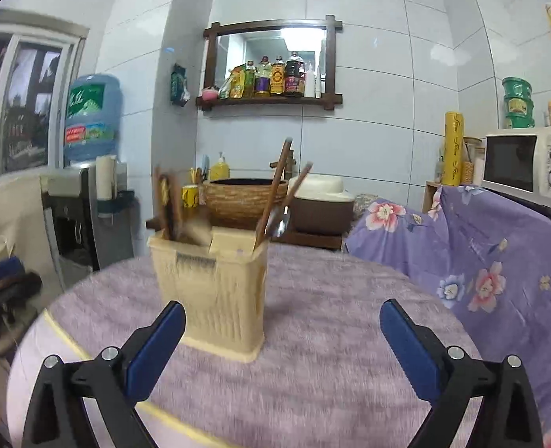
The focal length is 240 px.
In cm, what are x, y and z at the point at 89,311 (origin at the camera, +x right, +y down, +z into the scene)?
(-34.4, 15.6, 32.9)

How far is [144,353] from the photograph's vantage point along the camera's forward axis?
0.07 metres

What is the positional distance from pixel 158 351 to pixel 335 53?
4.482 feet

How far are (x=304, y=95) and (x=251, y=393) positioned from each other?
116.5 cm

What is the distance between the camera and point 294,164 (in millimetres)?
1170

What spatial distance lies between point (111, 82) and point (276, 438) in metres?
1.24

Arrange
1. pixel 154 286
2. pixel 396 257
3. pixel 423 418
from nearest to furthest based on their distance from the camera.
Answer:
pixel 423 418, pixel 154 286, pixel 396 257

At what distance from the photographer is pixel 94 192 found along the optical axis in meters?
0.77

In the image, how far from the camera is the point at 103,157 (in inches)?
28.79

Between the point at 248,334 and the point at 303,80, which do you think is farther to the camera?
the point at 303,80

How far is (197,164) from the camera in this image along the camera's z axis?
1.32 m

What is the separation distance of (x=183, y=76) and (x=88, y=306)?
3.580 feet

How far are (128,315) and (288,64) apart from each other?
3.896 ft

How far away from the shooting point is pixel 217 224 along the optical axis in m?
0.91

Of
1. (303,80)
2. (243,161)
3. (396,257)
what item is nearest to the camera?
(396,257)

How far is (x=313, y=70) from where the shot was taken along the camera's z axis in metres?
1.03

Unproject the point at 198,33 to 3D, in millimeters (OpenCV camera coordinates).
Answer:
(-449, -1094, 1028)

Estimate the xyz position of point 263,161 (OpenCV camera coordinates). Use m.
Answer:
(-0.064, -0.329, 1.253)

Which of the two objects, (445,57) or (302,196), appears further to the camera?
(445,57)

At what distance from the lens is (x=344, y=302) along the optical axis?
0.41 metres

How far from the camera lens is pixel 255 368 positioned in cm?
27.0

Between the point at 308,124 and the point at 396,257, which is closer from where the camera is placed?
the point at 396,257

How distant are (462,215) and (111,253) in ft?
4.85
